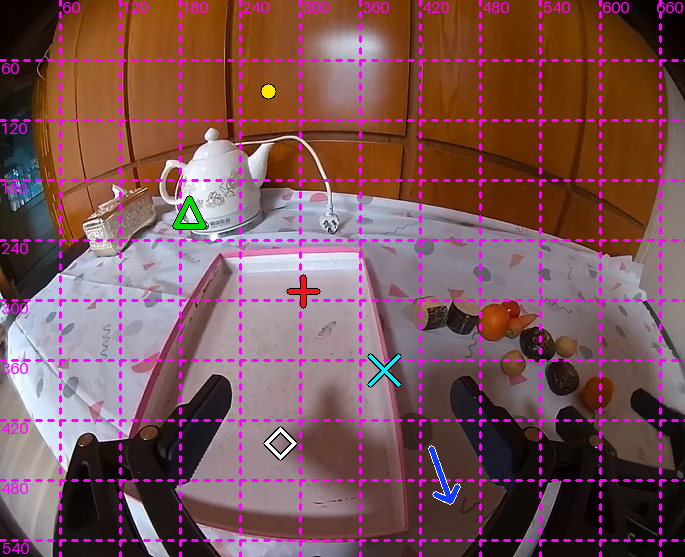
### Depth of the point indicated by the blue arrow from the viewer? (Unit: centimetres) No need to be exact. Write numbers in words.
thirteen centimetres

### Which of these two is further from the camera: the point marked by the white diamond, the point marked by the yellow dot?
the point marked by the yellow dot

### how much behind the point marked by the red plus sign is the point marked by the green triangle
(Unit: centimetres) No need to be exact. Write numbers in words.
nine centimetres

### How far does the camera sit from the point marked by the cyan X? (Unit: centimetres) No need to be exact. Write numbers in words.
nineteen centimetres

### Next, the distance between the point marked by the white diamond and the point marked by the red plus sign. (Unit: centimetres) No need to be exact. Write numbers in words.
seventeen centimetres

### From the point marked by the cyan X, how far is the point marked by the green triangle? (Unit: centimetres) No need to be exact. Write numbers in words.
forty-one centimetres

